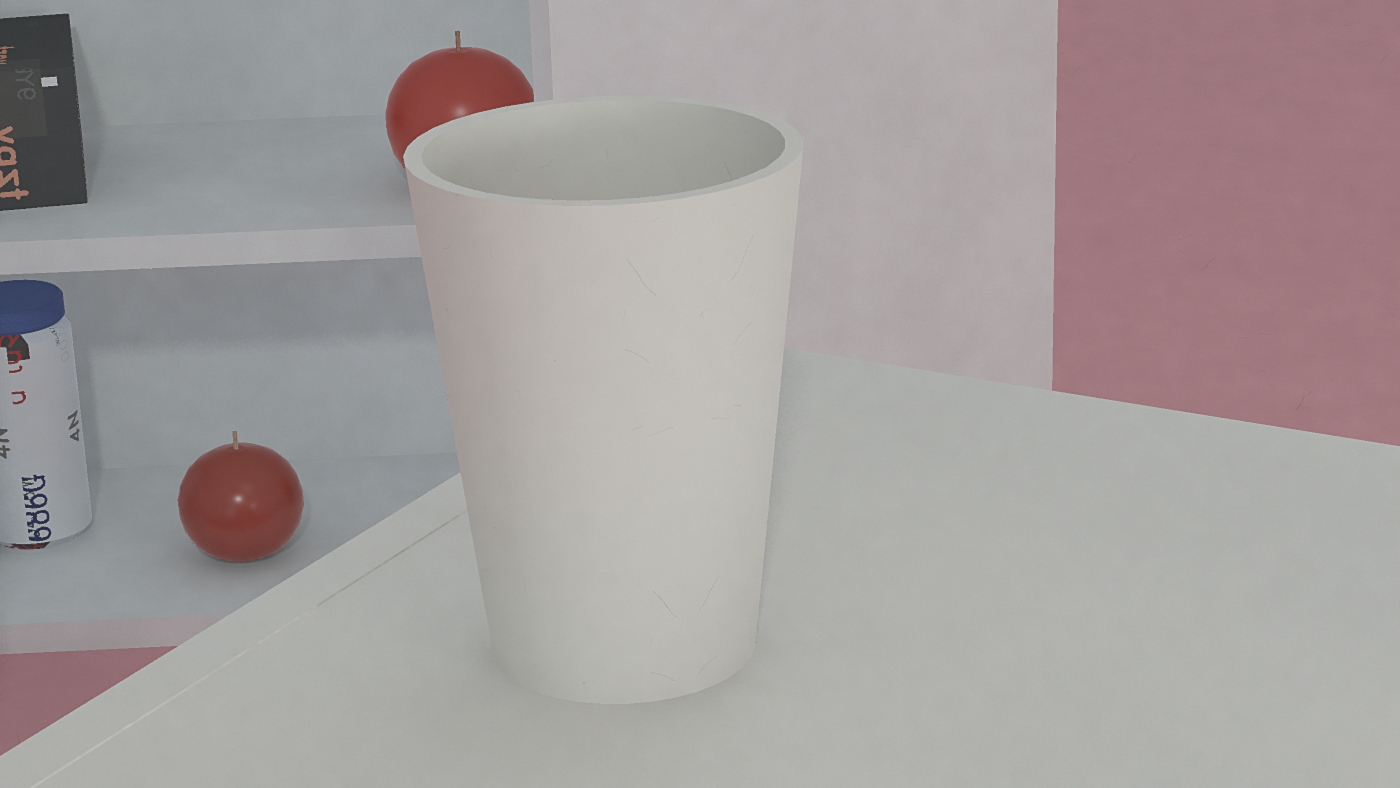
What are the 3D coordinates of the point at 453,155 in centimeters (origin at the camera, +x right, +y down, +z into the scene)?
(-4.2, -4.1, 50.5)

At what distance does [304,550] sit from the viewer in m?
1.631

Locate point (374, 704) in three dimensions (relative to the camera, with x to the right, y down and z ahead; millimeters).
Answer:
(-56, 53, 503)

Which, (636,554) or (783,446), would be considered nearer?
(636,554)

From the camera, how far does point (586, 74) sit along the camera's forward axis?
1269 mm

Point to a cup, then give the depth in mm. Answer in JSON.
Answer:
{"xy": [613, 376], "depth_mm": 472}

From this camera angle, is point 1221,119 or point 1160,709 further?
point 1221,119

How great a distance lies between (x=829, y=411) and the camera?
2.060 feet

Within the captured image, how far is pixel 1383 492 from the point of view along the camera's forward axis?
1.895 feet

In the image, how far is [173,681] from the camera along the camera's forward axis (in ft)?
1.682

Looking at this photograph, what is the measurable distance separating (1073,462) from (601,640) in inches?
5.53

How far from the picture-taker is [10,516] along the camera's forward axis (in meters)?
1.631

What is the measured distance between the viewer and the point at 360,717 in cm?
49.9

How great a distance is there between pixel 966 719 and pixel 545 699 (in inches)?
2.84

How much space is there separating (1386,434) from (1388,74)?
87.8cm

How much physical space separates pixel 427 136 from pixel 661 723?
0.107 metres

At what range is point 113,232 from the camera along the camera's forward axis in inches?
58.54

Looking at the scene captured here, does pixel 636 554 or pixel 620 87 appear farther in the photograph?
pixel 620 87
